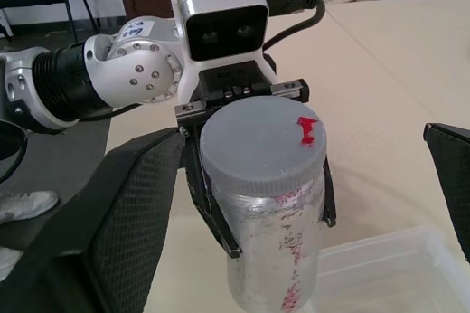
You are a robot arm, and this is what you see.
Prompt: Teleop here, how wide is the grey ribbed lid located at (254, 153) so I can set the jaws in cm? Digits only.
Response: 4.2

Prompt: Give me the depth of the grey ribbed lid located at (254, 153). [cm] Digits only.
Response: 11.8

